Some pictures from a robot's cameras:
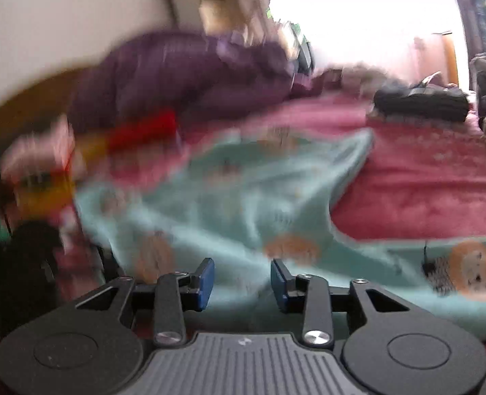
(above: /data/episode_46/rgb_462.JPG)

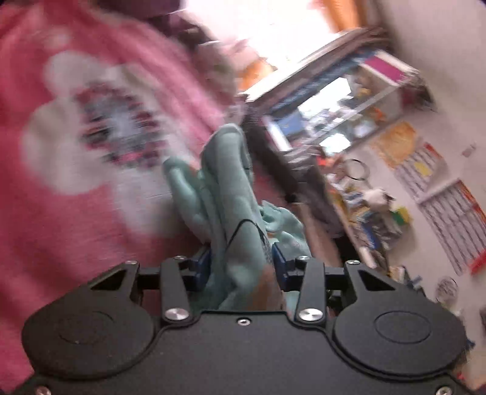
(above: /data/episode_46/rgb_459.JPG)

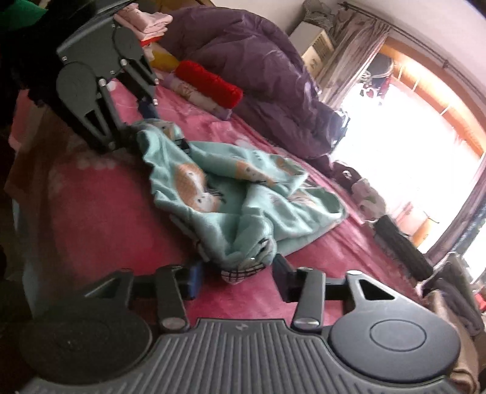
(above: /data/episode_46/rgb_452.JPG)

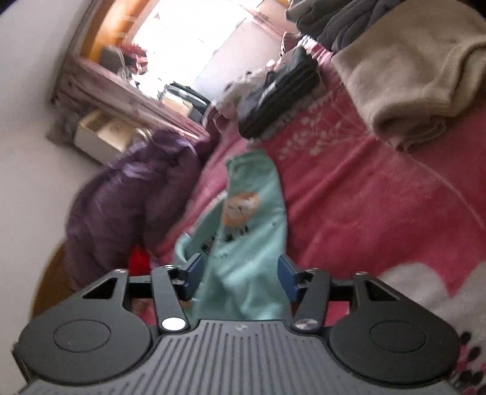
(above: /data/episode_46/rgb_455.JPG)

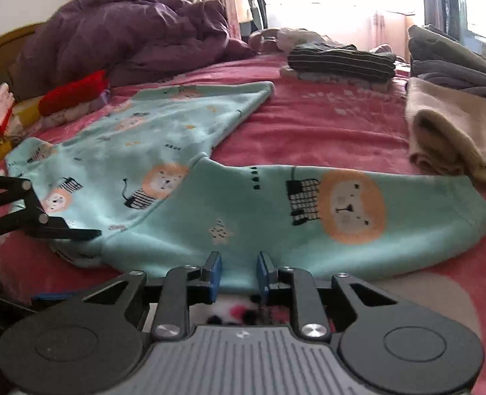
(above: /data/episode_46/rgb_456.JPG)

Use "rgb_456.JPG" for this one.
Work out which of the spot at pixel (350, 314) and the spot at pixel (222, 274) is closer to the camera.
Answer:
the spot at pixel (350, 314)
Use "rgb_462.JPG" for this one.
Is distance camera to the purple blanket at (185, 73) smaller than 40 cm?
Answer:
no
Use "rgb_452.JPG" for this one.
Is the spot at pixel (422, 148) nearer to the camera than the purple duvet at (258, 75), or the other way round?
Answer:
the purple duvet at (258, 75)
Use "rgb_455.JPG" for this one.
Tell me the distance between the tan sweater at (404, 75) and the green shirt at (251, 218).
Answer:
23.6 cm
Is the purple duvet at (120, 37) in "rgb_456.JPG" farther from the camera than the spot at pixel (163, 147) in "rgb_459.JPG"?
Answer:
yes
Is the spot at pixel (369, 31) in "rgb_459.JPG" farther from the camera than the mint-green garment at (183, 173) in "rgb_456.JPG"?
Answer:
yes
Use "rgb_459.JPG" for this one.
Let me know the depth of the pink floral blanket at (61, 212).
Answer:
11.3 cm
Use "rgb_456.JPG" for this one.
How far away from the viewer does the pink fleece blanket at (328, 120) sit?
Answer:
29.0 cm
